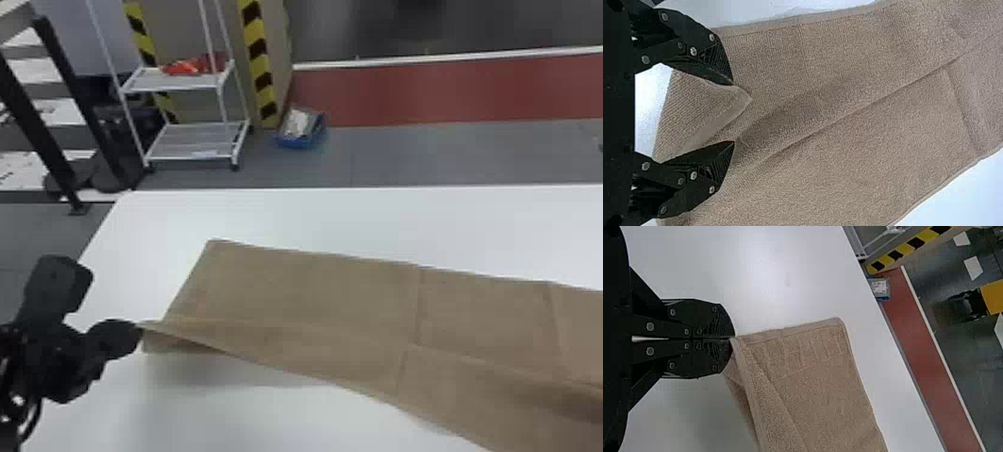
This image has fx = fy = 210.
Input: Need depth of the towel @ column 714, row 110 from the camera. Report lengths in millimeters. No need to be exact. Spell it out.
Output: Two hundred six millimetres.
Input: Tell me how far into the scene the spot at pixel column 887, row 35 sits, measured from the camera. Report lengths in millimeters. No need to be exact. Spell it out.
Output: Two hundred forty-four millimetres.
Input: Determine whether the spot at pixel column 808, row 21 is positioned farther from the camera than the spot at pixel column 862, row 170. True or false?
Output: False.
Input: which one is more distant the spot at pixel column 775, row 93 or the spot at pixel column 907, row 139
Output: The spot at pixel column 907, row 139.
